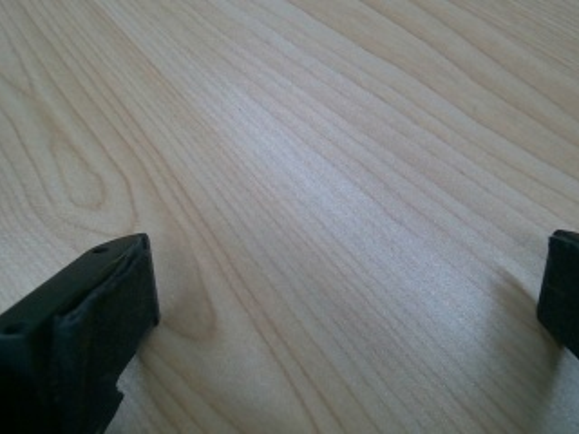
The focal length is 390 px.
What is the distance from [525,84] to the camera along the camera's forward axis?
126mm

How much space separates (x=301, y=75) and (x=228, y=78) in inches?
0.95

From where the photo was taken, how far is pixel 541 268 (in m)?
0.10

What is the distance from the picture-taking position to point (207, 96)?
5.08 inches

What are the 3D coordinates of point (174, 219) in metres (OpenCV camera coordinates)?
(-0.031, 0.001, 0.109)

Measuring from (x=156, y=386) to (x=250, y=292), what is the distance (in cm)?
2.9

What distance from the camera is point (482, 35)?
13.7cm

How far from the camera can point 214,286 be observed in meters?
0.10

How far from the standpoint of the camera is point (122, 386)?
9.0 centimetres

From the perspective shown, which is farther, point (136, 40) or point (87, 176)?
point (136, 40)

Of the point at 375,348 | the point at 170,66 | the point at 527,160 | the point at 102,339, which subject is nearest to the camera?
the point at 102,339

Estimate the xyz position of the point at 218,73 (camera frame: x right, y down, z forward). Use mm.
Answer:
(-24, -48, 134)

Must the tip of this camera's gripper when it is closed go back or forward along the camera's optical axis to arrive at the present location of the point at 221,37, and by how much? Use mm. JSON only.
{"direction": "forward", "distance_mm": 30}

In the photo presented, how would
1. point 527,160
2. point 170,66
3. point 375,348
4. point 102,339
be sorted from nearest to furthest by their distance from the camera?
point 102,339 → point 375,348 → point 527,160 → point 170,66

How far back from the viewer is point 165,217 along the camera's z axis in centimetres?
10.9

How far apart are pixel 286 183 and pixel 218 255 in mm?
28

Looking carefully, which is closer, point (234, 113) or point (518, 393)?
point (518, 393)

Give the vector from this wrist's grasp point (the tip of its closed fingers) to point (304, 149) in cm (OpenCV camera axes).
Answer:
(-1.0, -2.7, 0.6)

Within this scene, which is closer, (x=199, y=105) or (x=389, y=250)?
(x=389, y=250)

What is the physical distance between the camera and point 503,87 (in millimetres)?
125

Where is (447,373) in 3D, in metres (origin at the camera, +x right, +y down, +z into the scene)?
(0.036, 0.036, 0.087)

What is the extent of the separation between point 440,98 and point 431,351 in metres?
0.08

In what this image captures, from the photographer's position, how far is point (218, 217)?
109mm

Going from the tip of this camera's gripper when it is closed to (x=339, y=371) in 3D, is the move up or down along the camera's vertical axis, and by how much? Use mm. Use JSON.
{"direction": "down", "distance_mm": 29}

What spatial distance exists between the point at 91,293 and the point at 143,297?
0.65 inches

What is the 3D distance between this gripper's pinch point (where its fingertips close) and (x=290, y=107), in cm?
4.6
